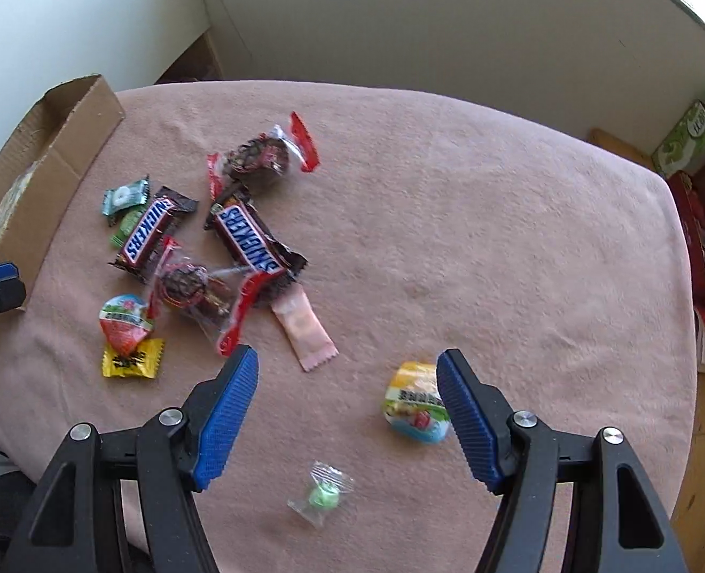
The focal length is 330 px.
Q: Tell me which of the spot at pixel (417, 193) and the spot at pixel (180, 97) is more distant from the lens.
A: The spot at pixel (180, 97)
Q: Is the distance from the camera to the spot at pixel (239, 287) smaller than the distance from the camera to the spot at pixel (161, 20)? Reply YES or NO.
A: YES
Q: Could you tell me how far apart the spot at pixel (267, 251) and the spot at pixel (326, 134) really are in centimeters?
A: 11.4 centimetres
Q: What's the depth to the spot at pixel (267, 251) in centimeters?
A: 19.1 centimetres
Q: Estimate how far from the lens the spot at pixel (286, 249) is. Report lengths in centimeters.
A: 19.5 centimetres
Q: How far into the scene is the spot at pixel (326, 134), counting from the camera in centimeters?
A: 24.0 centimetres
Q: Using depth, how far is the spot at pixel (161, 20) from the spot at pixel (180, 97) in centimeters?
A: 41.6 centimetres
